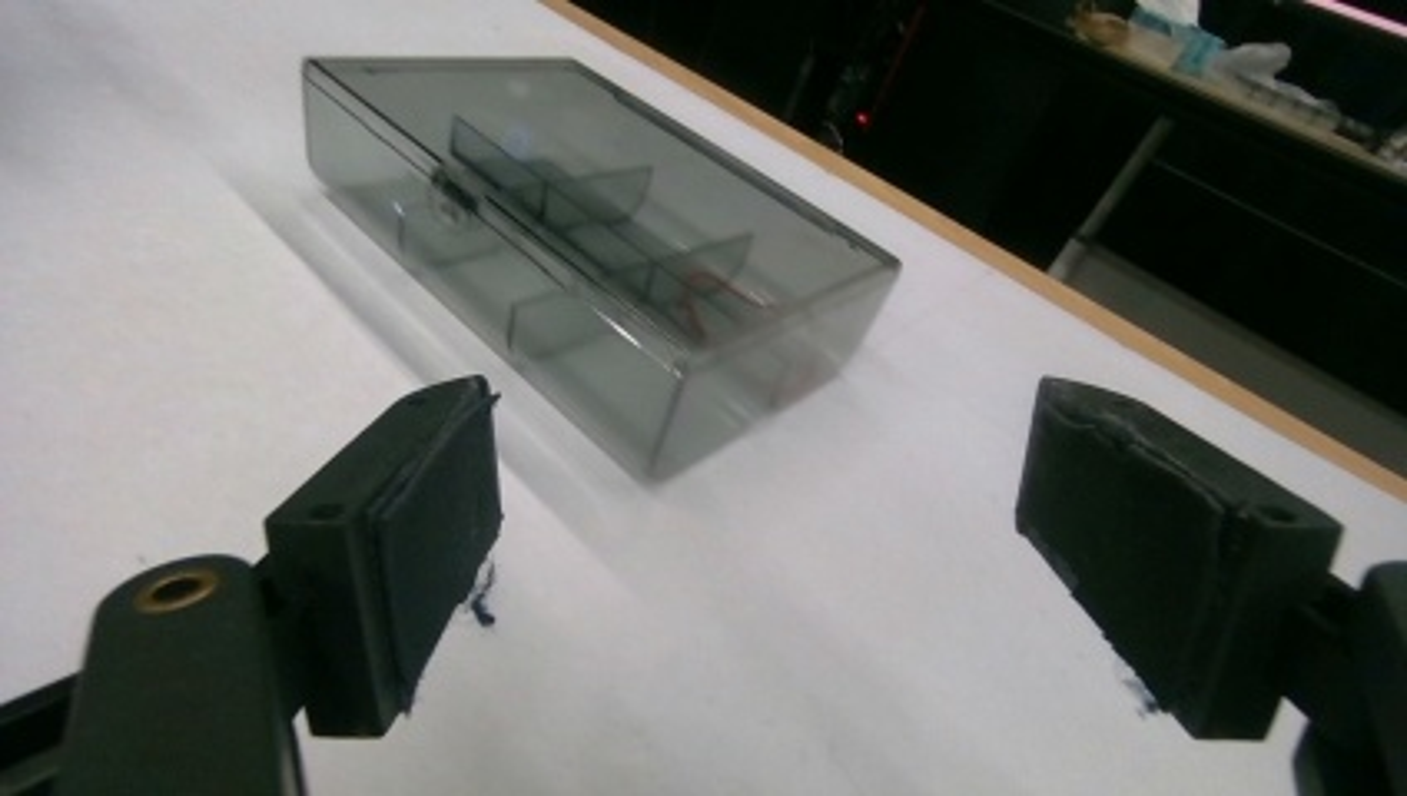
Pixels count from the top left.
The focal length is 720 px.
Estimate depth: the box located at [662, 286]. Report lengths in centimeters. 26
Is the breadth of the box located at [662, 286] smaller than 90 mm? Nope.
